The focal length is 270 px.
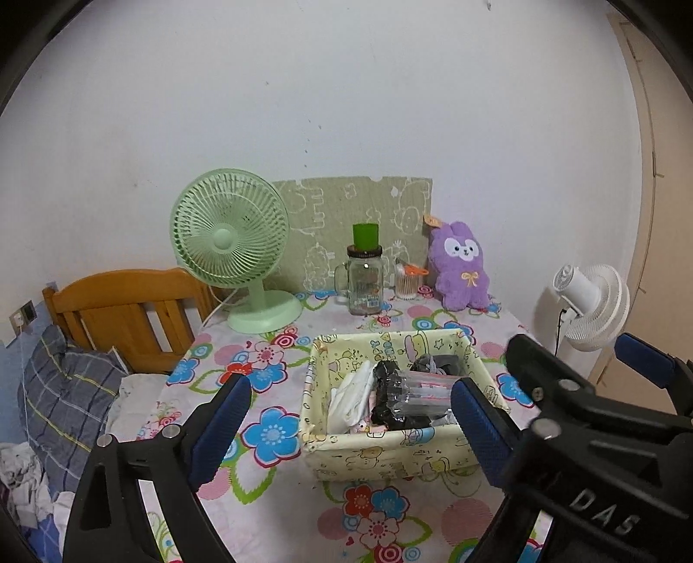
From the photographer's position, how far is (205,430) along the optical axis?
0.233 feet

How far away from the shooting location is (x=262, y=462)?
265mm

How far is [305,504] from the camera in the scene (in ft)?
0.71

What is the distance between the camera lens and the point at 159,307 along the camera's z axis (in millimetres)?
640

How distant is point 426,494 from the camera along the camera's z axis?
0.22 m

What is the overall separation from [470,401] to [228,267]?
0.42 metres

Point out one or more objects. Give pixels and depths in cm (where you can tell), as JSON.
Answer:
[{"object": "green desk fan", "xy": [230, 243], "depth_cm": 38.6}, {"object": "clear zip bag", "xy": [416, 390]}, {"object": "purple plush bunny", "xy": [461, 269], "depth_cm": 55.2}, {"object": "wooden headboard", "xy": [126, 312], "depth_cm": 63.2}, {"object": "folded white cloth", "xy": [351, 394], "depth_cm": 27.6}, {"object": "green cup", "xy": [366, 237], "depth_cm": 50.3}]

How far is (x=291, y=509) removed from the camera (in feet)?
0.69

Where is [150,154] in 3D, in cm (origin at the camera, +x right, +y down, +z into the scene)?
(-52.4, -39.0, 47.2)

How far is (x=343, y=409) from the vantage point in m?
0.26

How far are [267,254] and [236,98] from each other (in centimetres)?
42.1

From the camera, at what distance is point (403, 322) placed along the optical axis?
1.755 feet

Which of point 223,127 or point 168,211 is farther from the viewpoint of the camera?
point 168,211

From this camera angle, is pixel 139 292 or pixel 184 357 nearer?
pixel 184 357

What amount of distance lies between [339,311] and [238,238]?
27.4cm

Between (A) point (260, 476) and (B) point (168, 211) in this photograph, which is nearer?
(A) point (260, 476)

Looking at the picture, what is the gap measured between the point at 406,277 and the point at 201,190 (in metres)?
0.46

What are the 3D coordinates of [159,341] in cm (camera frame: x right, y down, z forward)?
(-62.9, 12.9, 71.4)
